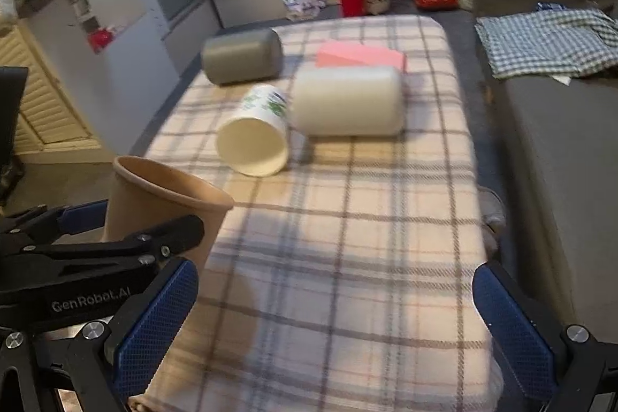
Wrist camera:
1. Teleop here, how wide is the wide cylinder seen at (x=335, y=101) so I can set the jaws (millimetres)?
66 mm
2. camera to the white cup seen at (x=252, y=145) distance pls
Give it in millimetres.
310 mm
3. Give the depth of the checked cloth seen at (x=335, y=338) relative to the camera. Give it in millimetres.
214 mm
4. How far does the white cup seen at (x=252, y=145) extend at its longest (millimetres)?
93 mm
5. real length of the wide cylinder seen at (x=335, y=101) (millimetres)?
104 mm
6. I'd like the distance from the camera to the wide cylinder seen at (x=335, y=101). Give it in millimetres.
301 mm
